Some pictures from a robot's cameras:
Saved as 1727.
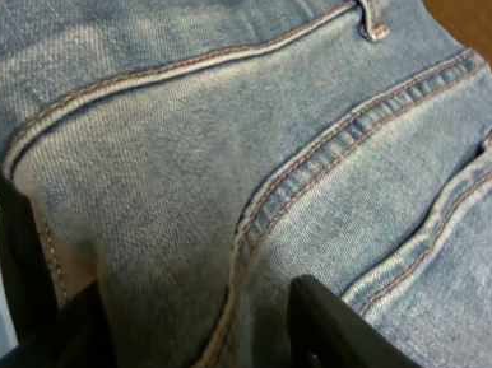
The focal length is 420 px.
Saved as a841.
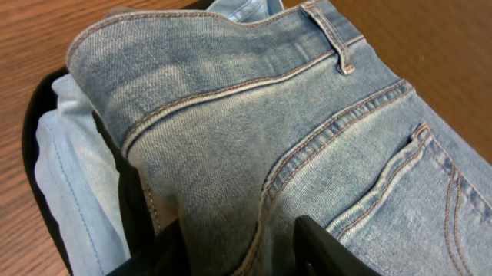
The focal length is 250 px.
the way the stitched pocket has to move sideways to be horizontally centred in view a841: left.
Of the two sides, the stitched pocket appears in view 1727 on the right.
